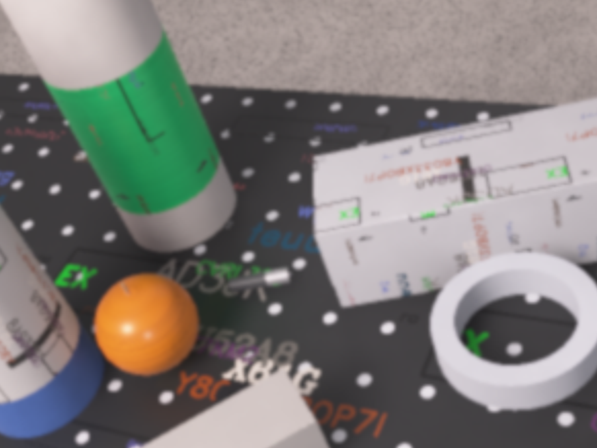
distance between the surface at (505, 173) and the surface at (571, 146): 4.4 cm
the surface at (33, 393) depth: 62.4 cm
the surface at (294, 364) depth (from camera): 63.3 cm
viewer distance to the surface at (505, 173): 60.1 cm
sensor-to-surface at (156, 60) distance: 65.7 cm
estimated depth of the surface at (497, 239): 61.1 cm
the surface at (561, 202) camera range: 58.9 cm
